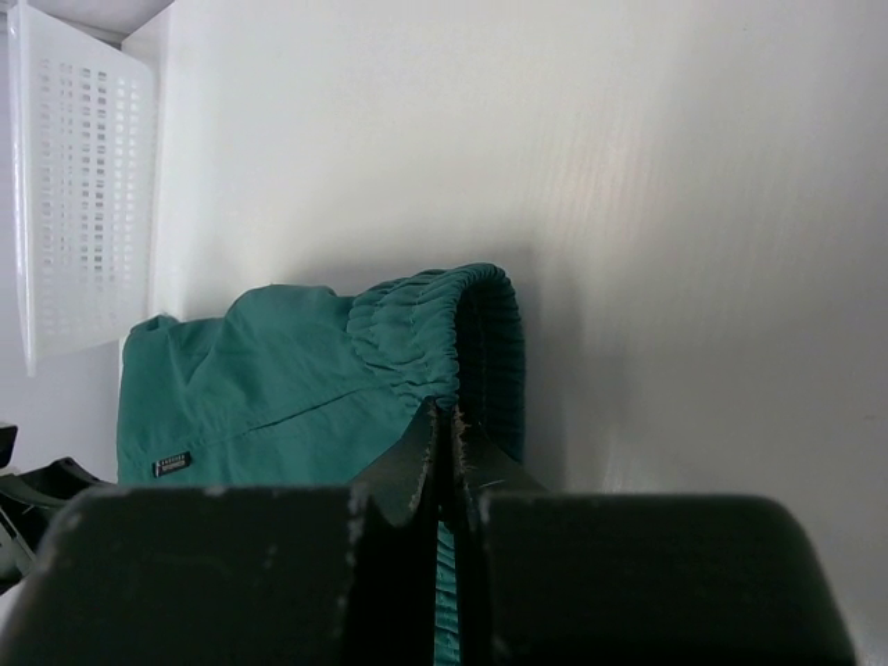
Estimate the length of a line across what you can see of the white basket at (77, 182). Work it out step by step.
Physical size: about 29.3 cm
Edge pixels: (80, 31), (92, 346)
Size in the image = sqrt((92 - 80)^2 + (346 - 31)^2) = 315 px
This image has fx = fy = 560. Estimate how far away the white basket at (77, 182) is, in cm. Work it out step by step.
Distance = focal length * physical size / size in the image = 560 * 29.3 / 315 = 52.1 cm
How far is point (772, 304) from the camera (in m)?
0.141
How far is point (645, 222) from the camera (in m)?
0.166
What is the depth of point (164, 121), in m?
0.529
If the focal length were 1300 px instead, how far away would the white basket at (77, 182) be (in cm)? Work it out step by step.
Distance = focal length * physical size / size in the image = 1300 * 29.3 / 315 = 120.9 cm
